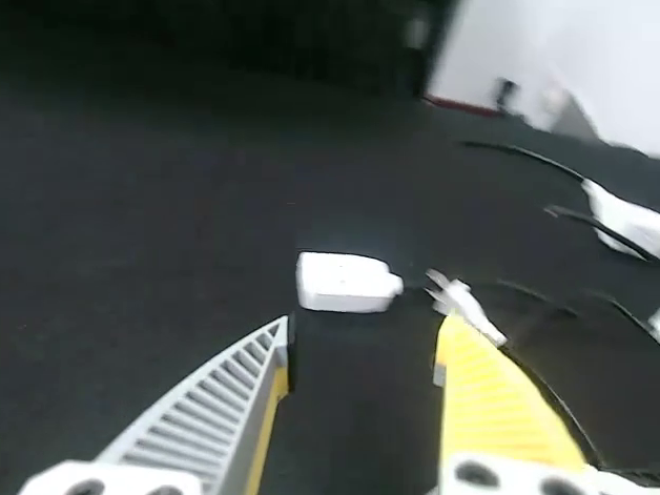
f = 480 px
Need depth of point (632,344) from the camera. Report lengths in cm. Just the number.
30.9
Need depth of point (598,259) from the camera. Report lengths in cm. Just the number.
35.5
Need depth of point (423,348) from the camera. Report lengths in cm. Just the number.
27.5
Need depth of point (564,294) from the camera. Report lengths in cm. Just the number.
32.5
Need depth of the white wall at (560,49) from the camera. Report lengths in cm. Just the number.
136.0
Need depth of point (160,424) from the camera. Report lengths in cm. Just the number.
8.8
